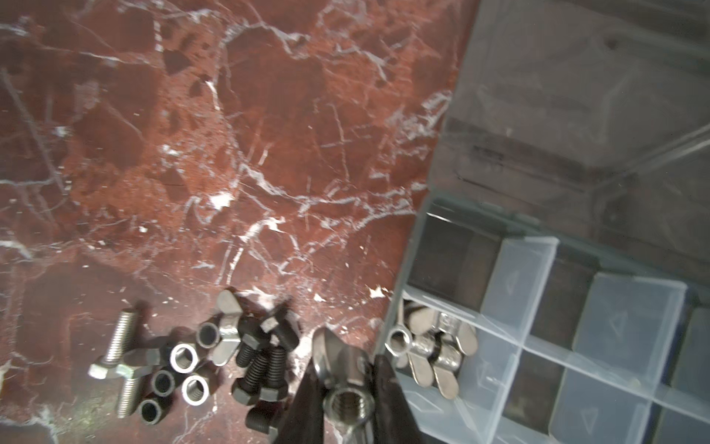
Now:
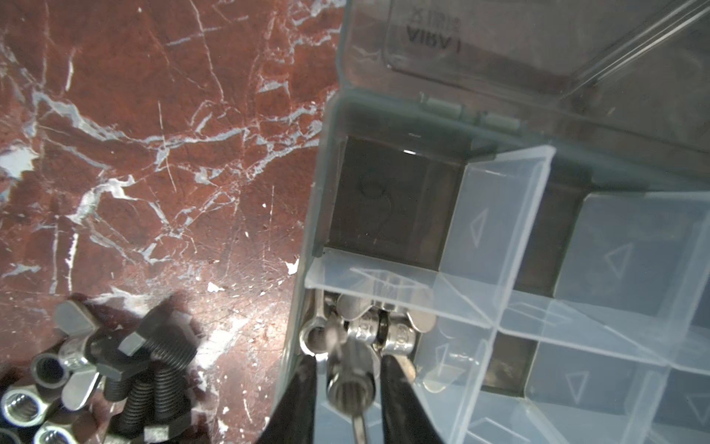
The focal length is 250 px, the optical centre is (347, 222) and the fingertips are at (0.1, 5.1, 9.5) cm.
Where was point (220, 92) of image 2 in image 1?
[346, 175]
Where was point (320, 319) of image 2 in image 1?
[401, 326]
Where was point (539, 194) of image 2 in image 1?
[549, 265]
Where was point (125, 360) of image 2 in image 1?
[262, 336]
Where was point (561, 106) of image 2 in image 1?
[572, 210]
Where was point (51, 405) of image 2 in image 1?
[200, 361]
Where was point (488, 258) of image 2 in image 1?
[515, 306]
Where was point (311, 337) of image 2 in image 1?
[391, 340]
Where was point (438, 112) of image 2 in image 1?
[488, 209]
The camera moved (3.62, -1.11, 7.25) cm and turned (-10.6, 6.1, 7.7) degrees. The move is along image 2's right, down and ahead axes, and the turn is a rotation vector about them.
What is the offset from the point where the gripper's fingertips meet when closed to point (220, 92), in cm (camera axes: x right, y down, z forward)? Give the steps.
Match in image 1: (346, 175)
Lens distortion: small
Corrected for the turn = (346, 175) rotated by (10.6, -6.1, -7.7) degrees = (309, 127)
Parallax in x = 309 - 220 = 89 px
Pixels from centre = 309 - 347 = -38 px
Depth = (focal length * move right - pixels from centre * move ahead) / parallax = (250 * 3.62 - (-38) * 7.25) / 89 = (905 - (-275.5)) / 89 = 1180.5 / 89 = 13.3 cm
Right of the camera: about -6.7 cm
Down from the camera: about -6.5 cm
From the fingertips = (right, down, depth) - fingertips = (-6.7, -6.5, 13.3) - (0.1, 5.1, 9.5) = (-6.8, -11.6, 3.8) cm
Between the fingers? no
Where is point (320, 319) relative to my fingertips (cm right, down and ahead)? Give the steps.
Match in image 1: (401, 326)
Lens distortion: small
Corrected for the turn = (401, 326) rotated by (10.6, -6.1, -7.7) degrees = (381, 268)
Parallax in x = 381 - 320 = 61 px
Pixels from centre = 381 - 347 = 34 px
Depth = (focal length * move right - pixels from centre * move ahead) / parallax = (250 * 3.62 - 34 * 7.25) / 61 = (905 - 246.5) / 61 = 658.5 / 61 = 10.8 cm
Right of the camera: about -1.1 cm
Down from the camera: about 3.9 cm
From the fingertips = (right, down, depth) - fingertips = (-1.1, 3.9, 10.8) - (0.1, 5.1, 9.5) = (-1.2, -1.2, 1.3) cm
Between the fingers? no
